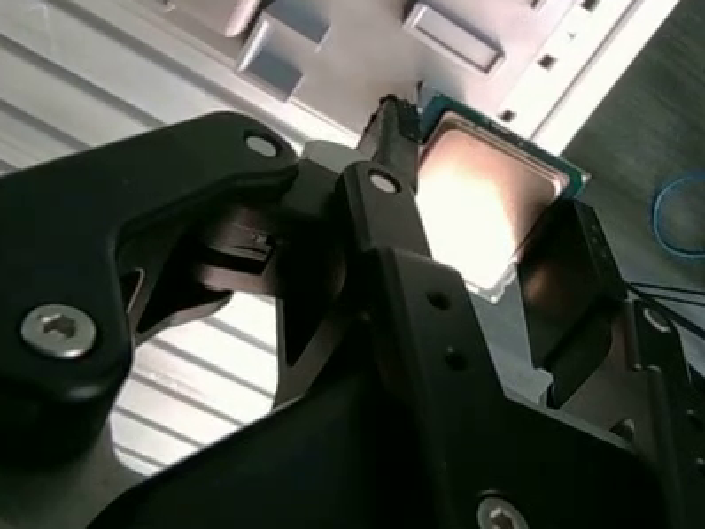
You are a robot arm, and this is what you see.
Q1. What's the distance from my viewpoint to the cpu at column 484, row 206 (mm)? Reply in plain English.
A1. The distance from the camera to the cpu at column 484, row 206 is 149mm.

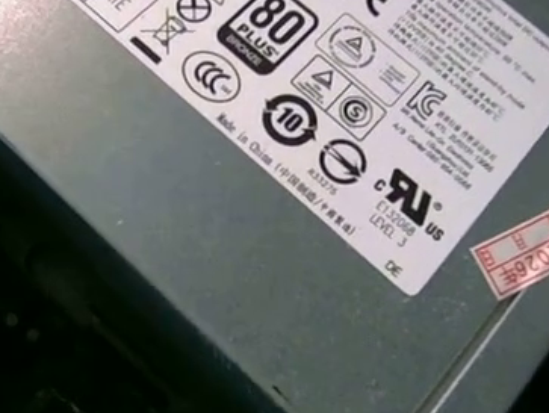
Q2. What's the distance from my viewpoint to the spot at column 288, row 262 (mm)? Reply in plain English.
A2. The distance from the camera to the spot at column 288, row 262 is 71mm.

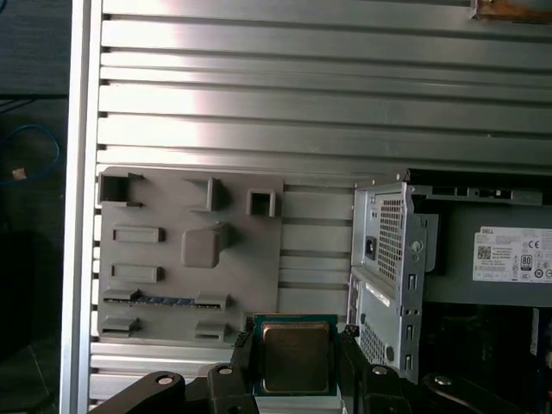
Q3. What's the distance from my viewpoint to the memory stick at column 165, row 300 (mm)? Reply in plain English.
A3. The distance from the camera to the memory stick at column 165, row 300 is 412mm.

